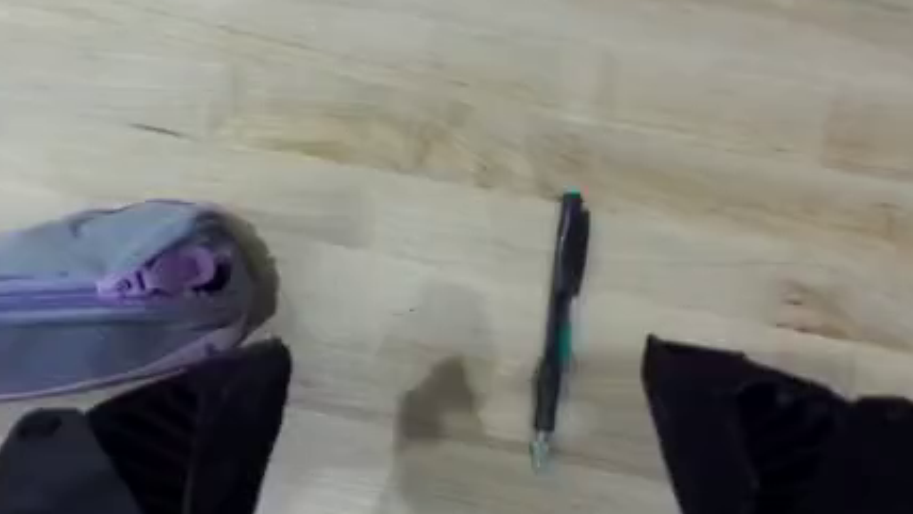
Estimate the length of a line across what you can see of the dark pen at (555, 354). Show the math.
Physical span: about 14.8 cm
Edges: (538, 470), (579, 194)
Apparent span = sqrt((579 - 538)^2 + (470 - 194)^2) = 279 px
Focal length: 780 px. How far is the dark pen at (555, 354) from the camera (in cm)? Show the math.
Distance from the camera = focal length * physical span / apparent span = 780 * 14.8 / 279 = 41.4 cm
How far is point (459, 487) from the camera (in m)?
0.41
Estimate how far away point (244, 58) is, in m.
0.44
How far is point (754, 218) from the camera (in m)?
0.42
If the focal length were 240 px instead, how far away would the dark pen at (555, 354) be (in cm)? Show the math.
Distance from the camera = focal length * physical span / apparent span = 240 * 14.8 / 279 = 12.7 cm
